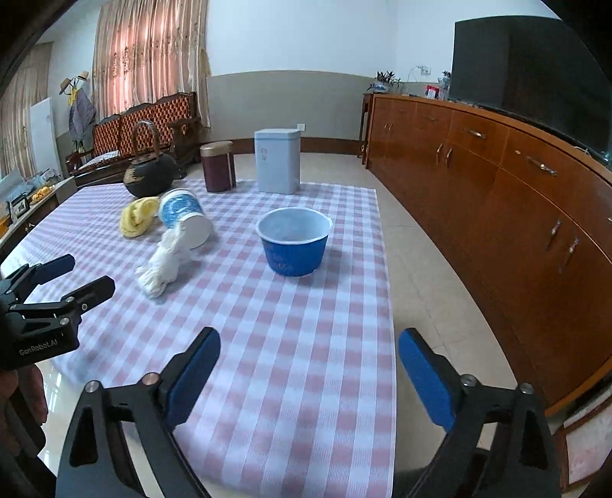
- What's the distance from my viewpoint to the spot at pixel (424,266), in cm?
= 100.7
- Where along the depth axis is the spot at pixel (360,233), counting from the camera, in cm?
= 34.2
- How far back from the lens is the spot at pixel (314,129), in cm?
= 226.1
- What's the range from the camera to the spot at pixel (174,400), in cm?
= 6.1
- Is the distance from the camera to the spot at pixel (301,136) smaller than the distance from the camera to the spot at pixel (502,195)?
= no
